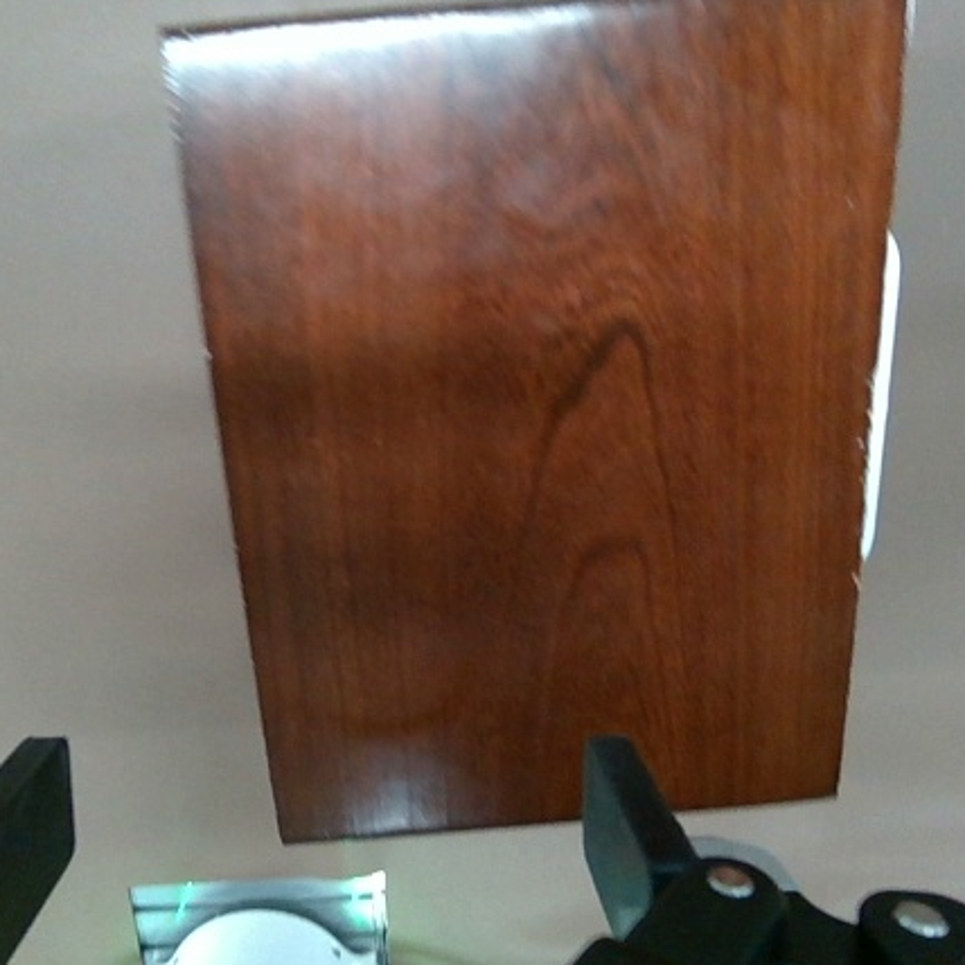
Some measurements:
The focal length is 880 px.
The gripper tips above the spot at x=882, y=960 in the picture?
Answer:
yes
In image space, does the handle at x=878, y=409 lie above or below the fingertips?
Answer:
above
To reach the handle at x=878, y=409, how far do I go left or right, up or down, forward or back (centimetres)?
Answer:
right by 20.5 / up by 5.9 / forward by 18.4
